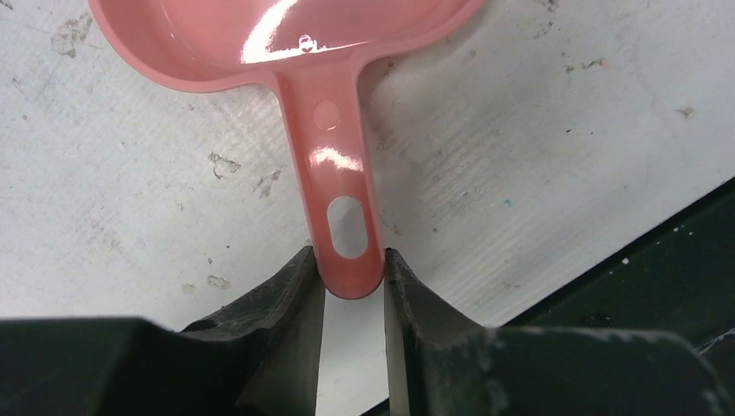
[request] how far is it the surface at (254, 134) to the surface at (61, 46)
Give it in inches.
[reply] 3.4
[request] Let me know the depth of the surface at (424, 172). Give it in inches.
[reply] 6.5
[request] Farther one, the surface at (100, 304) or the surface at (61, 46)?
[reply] surface at (100, 304)
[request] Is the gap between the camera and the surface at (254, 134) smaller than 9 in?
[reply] Yep
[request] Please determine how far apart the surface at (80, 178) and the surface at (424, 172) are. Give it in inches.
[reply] 6.3
